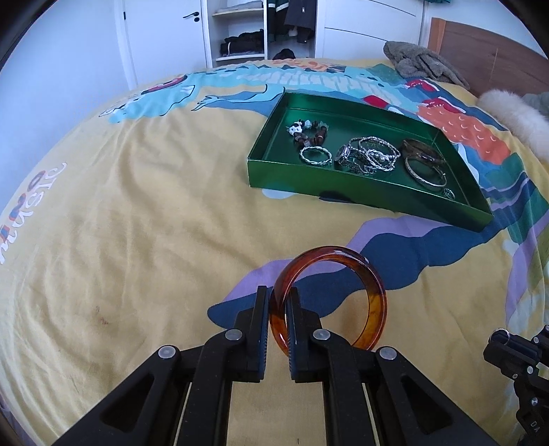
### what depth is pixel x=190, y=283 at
Close to 159 mm.

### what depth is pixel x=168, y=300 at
Close to 149 mm.

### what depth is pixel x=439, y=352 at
Close to 112 mm.

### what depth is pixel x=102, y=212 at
Close to 202 mm.

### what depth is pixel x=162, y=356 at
Close to 59 mm.

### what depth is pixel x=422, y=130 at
Close to 304 mm.

